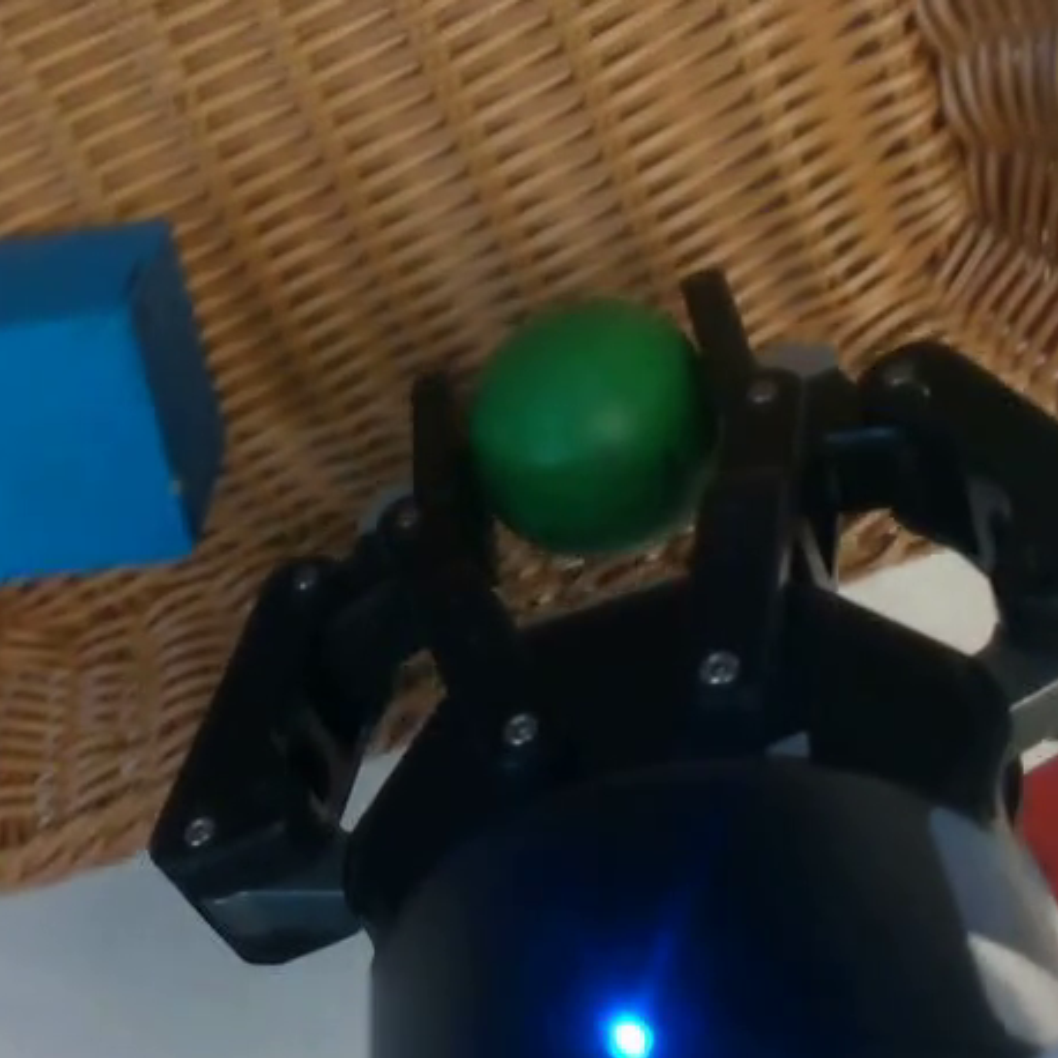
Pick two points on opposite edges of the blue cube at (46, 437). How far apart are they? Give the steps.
True span ≈ 6.7 cm
Opposite edges: (19, 240), (65, 572)
Apparent span = sqrt((65 - 19)^2 + (572 - 240)^2) = 335 px
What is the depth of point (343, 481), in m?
0.319
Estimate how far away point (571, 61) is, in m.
0.273
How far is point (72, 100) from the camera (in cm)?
27.6
